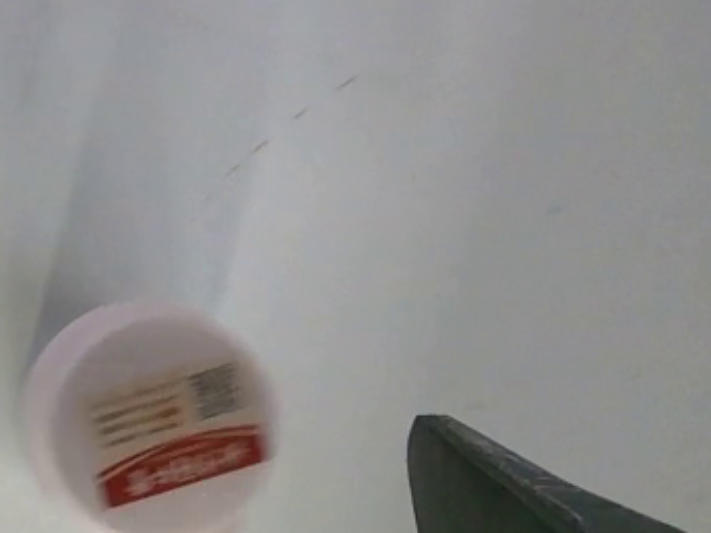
What depth does the camera see the spot at pixel [697, 412] at?
318 millimeters
In this photo, does the spot at pixel [509, 23] lie less than 600 millimeters from the point the shot was taken from? (yes/no)
yes
What's the distance from my viewpoint to the spot at pixel [662, 224]?
323 millimeters
